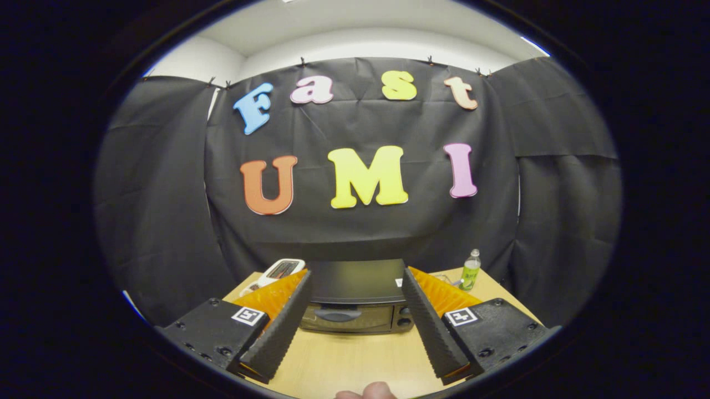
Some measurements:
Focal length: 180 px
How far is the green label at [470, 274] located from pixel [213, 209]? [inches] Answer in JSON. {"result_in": 47.0}
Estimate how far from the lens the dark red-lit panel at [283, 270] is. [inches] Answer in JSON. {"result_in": 20.8}
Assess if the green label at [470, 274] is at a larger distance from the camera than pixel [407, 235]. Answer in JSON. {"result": false}
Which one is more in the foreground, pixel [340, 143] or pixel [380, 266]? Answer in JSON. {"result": "pixel [380, 266]"}
